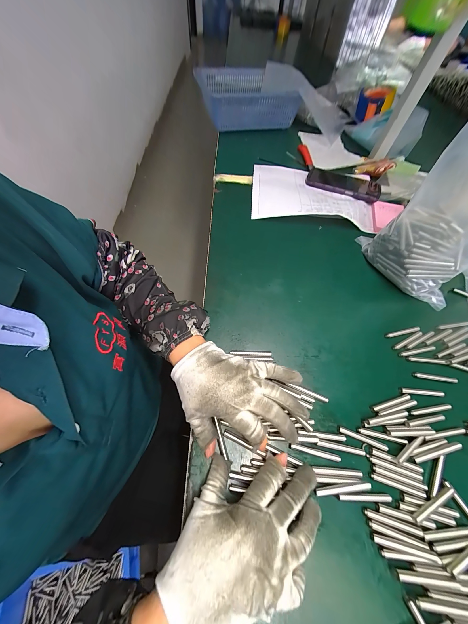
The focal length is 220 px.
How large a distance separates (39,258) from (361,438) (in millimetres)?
386

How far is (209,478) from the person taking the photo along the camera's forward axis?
22.4 cm

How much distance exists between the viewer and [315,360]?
31.5cm

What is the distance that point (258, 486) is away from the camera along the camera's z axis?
212 mm

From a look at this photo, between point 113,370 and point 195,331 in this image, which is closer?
point 113,370

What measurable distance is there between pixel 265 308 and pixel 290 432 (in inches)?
7.37

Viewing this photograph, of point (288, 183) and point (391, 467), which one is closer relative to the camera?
point (391, 467)

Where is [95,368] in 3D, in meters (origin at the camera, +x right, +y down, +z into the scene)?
(-0.132, 0.053, 0.206)

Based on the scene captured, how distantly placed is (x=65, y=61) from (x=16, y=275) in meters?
1.72

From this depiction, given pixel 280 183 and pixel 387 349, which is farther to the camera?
pixel 280 183

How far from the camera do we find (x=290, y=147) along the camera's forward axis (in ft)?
2.27

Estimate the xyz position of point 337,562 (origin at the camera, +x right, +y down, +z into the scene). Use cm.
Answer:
(10.4, 25.1, 21.6)

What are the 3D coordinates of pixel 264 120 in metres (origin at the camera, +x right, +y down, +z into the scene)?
(0.097, -0.605, 0.684)

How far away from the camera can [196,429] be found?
0.24 metres

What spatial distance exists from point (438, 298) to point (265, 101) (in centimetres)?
70.4

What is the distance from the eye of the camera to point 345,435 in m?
0.27

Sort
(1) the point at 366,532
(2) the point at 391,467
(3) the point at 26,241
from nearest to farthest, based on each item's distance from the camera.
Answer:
(3) the point at 26,241 → (1) the point at 366,532 → (2) the point at 391,467

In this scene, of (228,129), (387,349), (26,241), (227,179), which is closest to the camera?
(26,241)

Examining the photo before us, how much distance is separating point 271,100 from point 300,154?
0.20 meters

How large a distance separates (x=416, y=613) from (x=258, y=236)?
1.715 feet

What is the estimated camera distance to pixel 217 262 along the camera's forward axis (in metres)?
0.40

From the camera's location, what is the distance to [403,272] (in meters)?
0.36

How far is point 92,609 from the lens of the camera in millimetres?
172
